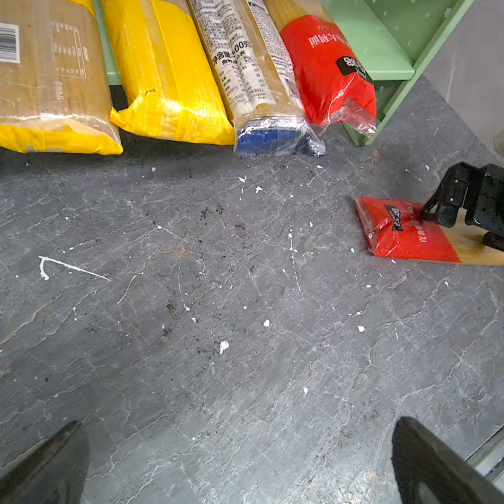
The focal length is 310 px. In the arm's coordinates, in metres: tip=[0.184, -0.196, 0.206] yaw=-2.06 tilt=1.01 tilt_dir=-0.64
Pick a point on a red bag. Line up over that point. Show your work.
Red bag: at (327, 72)
Spot straight below the gripper: (184, 454)
Gap right in the picture ≈ 0.086 m
Gap up in the picture ≈ 0.266 m
Picture right, in the arm's axes = (cos(yaw), sin(yaw)) = (cos(-2.06), sin(-2.06)) = (-0.470, -0.883)
Picture up, in the arm's axes = (-sin(yaw), cos(yaw)) = (0.883, -0.470)
Move = gap right × picture right + gap up × picture up = 0.086 × (-0.470, -0.883) + 0.266 × (0.883, -0.470) = (0.194, -0.201) m
Goal = tip + move = (0.184, -0.196) + (0.194, -0.201) = (0.378, -0.397) m
Length of the move = √(0.194² + (-0.201)²) = 0.279 m
Lined up to begin with (within 0.02 m)? 0.279 ≥ 0.02, so no
